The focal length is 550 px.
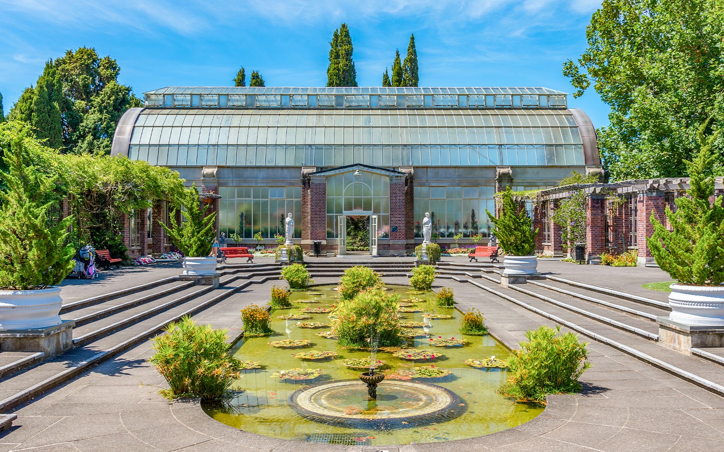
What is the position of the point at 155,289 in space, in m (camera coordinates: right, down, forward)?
(-6.70, 2.05, 17.98)

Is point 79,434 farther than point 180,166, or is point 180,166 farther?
point 180,166

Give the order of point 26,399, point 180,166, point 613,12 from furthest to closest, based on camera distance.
point 180,166
point 613,12
point 26,399

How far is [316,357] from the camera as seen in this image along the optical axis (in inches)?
399

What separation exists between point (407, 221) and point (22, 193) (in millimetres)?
29849

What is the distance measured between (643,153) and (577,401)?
24.1 m

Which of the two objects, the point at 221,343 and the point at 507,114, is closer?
the point at 221,343

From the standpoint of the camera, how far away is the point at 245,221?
38.6m

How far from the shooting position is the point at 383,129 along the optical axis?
1596 inches

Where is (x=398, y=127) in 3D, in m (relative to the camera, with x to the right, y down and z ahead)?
(2.67, -7.26, 40.66)

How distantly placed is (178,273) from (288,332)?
37.6ft

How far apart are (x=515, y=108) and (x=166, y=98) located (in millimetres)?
27147

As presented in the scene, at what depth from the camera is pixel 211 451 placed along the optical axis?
5.48 m

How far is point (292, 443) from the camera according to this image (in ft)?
18.9

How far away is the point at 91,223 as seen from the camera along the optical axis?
26.3m

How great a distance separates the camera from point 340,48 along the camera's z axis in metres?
62.9

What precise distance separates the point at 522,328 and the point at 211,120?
3401 cm

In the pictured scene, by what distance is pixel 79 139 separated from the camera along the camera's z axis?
49.2m

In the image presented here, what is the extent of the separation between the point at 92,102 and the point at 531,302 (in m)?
48.4

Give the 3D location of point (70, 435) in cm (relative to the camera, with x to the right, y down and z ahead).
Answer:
(-312, 225, 593)

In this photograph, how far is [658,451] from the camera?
17.8ft

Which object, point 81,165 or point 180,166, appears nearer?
point 81,165

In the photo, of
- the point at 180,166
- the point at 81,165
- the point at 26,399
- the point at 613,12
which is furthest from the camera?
the point at 180,166
